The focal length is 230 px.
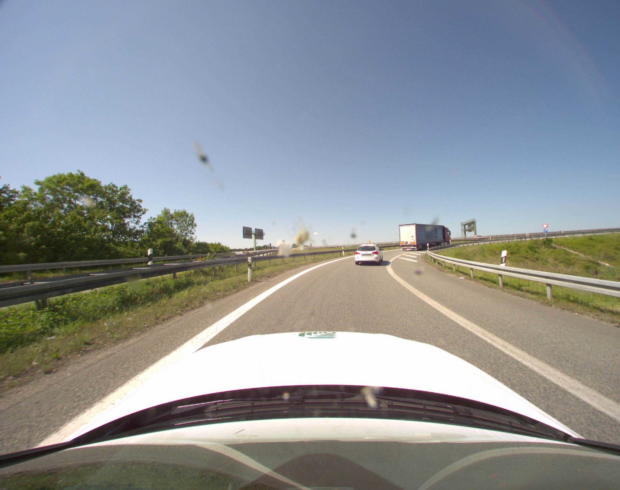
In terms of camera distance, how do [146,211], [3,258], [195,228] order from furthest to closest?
[195,228] > [146,211] > [3,258]

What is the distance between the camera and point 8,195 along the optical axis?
16.2 metres

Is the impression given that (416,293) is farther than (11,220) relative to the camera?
No

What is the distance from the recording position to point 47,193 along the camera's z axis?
2100 cm

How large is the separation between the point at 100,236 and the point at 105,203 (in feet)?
33.4

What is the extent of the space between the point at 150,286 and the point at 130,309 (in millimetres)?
1923

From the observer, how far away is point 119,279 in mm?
6028

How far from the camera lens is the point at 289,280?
1024cm

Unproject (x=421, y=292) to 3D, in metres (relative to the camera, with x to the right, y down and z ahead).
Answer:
(3.46, 1.56, 7.50)

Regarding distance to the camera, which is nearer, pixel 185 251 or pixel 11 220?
pixel 11 220

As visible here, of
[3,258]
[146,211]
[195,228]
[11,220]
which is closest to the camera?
[3,258]

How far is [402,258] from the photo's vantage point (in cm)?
2246

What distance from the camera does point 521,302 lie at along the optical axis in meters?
6.25

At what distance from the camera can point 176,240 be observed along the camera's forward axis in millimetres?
29828

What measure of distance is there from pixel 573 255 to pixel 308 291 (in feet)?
185

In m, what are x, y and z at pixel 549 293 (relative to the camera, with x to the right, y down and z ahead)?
(6.46, 1.36, 6.38)

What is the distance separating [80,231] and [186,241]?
13.5 meters

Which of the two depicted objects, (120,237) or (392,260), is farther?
(120,237)

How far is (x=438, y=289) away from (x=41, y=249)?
2356cm

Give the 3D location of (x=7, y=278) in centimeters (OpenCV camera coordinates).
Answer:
(-1486, 167, 1121)

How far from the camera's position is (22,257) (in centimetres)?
1248

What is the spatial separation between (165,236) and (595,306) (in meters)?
32.7

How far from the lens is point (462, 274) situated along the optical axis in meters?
11.9
